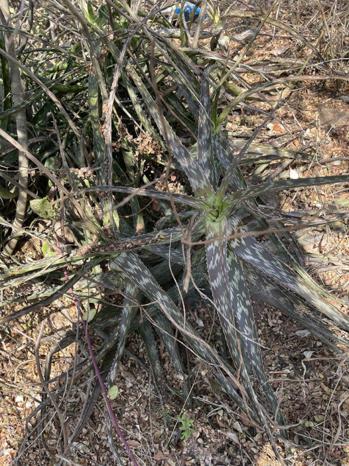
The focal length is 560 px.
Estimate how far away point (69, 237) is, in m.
1.376
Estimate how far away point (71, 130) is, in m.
1.432
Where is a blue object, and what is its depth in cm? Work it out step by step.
Pixel: (189, 11)
Opposite edges: (175, 9), (206, 14)
Span in pixels = sqrt((206 - 175)**2 + (14 - 9)**2) = 31 px
Physical span ~ 10.0 cm
Distance = focal length * physical span / span in pixels = 560 * 10.0 / 31 = 180.6 cm
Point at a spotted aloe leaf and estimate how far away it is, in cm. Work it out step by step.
Pixel: (227, 309)
Opposite edges: (208, 219), (273, 444)
Span in pixels = sqrt((273 - 208)**2 + (444 - 219)**2) = 234 px
Physical span ~ 40.8 cm
Distance = focal length * physical span / span in pixels = 560 * 40.8 / 234 = 97.6 cm
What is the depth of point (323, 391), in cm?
112.9
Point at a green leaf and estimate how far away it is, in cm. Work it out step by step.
Pixel: (176, 143)
Opposite edges: (130, 70), (208, 194)
Span in pixels = sqrt((208 - 130)**2 + (194 - 70)**2) = 146 px
Physical span ~ 27.5 cm
Distance = focal length * physical span / span in pixels = 560 * 27.5 / 146 = 105.5 cm
